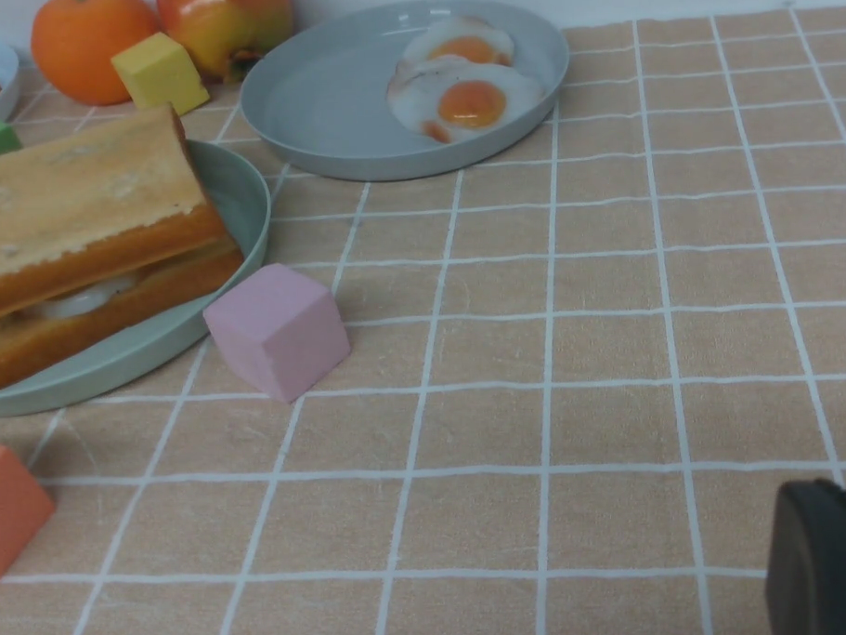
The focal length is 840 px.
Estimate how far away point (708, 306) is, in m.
0.340
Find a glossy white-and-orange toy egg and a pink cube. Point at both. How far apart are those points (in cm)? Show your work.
Glossy white-and-orange toy egg: pixel (455, 99), depth: about 46.2 cm
Pink cube: pixel (273, 319), depth: about 30.9 cm
Offset across the image: about 13.7 cm
Depth offset = 46.2 - 30.9 = 15.3 cm
Distance = sqrt(offset across the image^2 + depth offset^2) = sqrt(13.7^2 + 15.3^2) = 20.5 cm
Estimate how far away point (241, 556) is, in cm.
27.8
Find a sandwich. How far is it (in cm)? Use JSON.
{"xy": [75, 238], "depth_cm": 33.8}
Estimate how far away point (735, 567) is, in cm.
25.4
